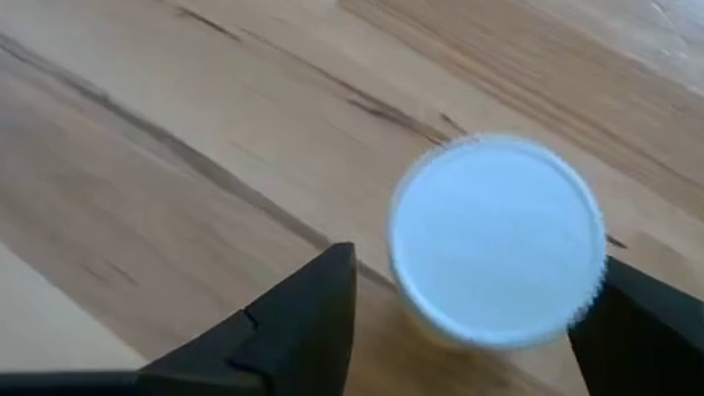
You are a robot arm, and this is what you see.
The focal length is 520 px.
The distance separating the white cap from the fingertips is two inches.
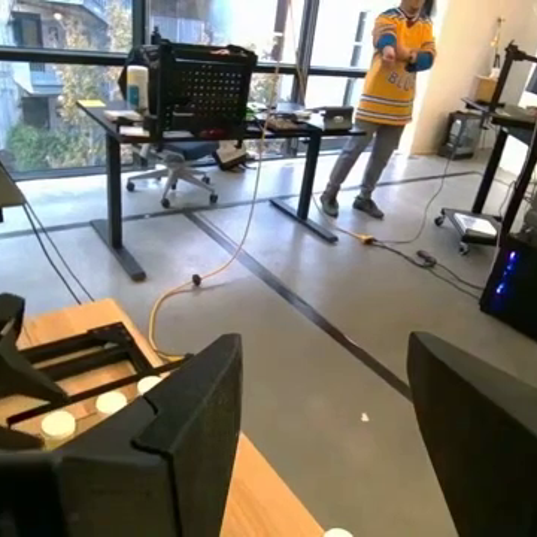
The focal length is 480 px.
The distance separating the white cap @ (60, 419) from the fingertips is fifteen inches.
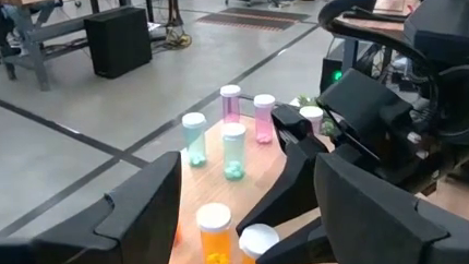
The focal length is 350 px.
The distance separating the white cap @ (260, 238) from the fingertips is six inches.
